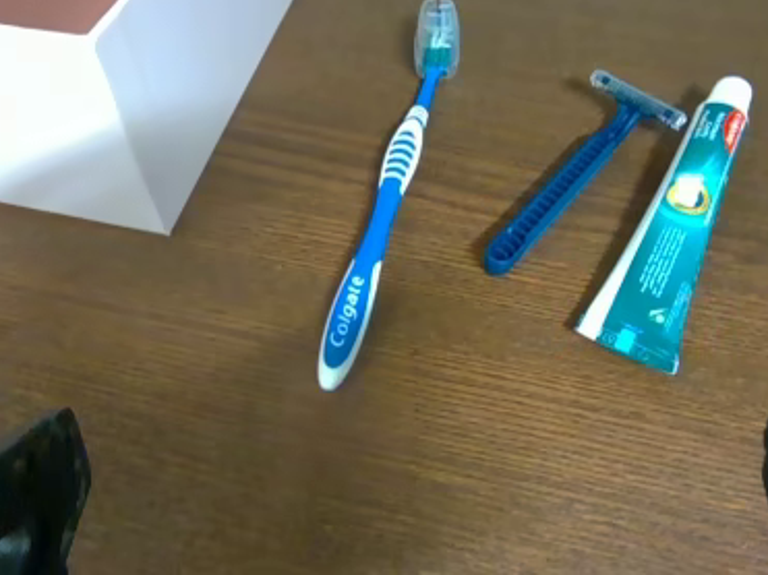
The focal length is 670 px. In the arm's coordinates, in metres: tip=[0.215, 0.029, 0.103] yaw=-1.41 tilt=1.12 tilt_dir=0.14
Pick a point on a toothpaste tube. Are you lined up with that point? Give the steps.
Toothpaste tube: pixel (677, 230)
Where the gripper would land if it went straight down: below the image
Gap right in the image ≈ 0.103 m
Gap up in the image ≈ 0.116 m
Image right, in the arm's axes = (cos(yaw), sin(yaw)) = (cos(-1.41), sin(-1.41)) = (0.160, -0.987)
Image up, in the arm's axes = (-sin(yaw), cos(yaw)) = (0.987, 0.160)
Move = gap right × image right + gap up × image up = 0.103 × (0.160, -0.987) + 0.116 × (0.987, 0.160) = (0.131, -0.083) m
Goal = tip + move = (0.215, 0.029) + (0.131, -0.083) = (0.346, -0.054) m
Length of the move = √(0.131² + (-0.083)²) = 0.155 m
Lined up (within 0.02 m)? 0.155 ≥ 0.02, so no
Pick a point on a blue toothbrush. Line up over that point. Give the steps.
Blue toothbrush: pixel (390, 199)
Where the gripper would land if it went straight down: below the image
Gap right in the image ≈ -0.003 m
Gap up in the image ≈ 0.131 m
Image right, in the arm's axes = (cos(yaw), sin(yaw)) = (cos(-1.41), sin(-1.41)) = (0.160, -0.987)
Image up, in the arm's axes = (-sin(yaw), cos(yaw)) = (0.987, 0.160)
Move = gap right × image right + gap up × image up = -0.003 × (0.160, -0.987) + 0.131 × (0.987, 0.160) = (0.129, 0.024) m
Goal = tip + move = (0.215, 0.029) + (0.129, 0.024) = (0.344, 0.053) m
Length of the move = √(0.129² + 0.024²) = 0.131 m
Already lined up (within 0.02 m)? 0.131 ≥ 0.02, so no
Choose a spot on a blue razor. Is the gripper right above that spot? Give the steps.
Blue razor: pixel (562, 191)
Where the gripper would land if it went straight down: below the image
Gap right in the image ≈ 0.065 m
Gap up in the image ≈ 0.140 m
Image right, in the arm's axes = (cos(yaw), sin(yaw)) = (cos(-1.41), sin(-1.41)) = (0.160, -0.987)
Image up, in the arm's axes = (-sin(yaw), cos(yaw)) = (0.987, 0.160)
Move = gap right × image right + gap up × image up = 0.065 × (0.160, -0.987) + 0.140 × (0.987, 0.160) = (0.149, -0.042) m
Goal = tip + move = (0.215, 0.029) + (0.149, -0.042) = (0.364, -0.013) m
Length of the move = √(0.149² + (-0.042)²) = 0.155 m
Lined up (within 0.02 m)? 0.155 ≥ 0.02, so no
